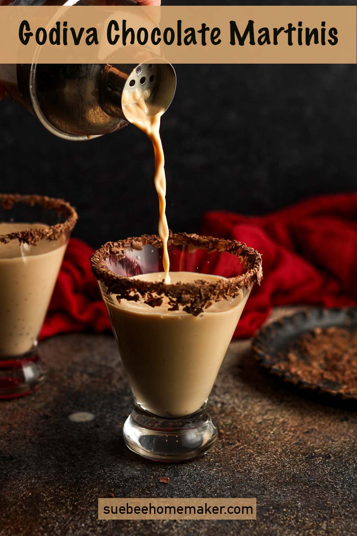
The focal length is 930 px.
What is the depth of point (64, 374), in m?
0.64
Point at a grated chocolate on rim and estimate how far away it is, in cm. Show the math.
Position in the image: (177, 291)
Edges: (92, 270), (260, 275)
Apparent size = √((260 - 92)² + (275 - 270)²) = 168 px
Actual size ≈ 9.1 cm
Depth = focal length · actual size / apparent size = 930 · 9.1 / 168 = 50.4 cm
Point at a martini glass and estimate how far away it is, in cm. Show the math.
Position in the image: (173, 333)
Edges: (166, 460), (179, 233)
Apparent size = √((179 - 166)² + (460 - 233)²) = 227 px
Actual size ≈ 12.9 cm
Depth = focal length · actual size / apparent size = 930 · 12.9 / 227 = 52.9 cm
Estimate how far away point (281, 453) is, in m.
0.55
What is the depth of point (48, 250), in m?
0.59
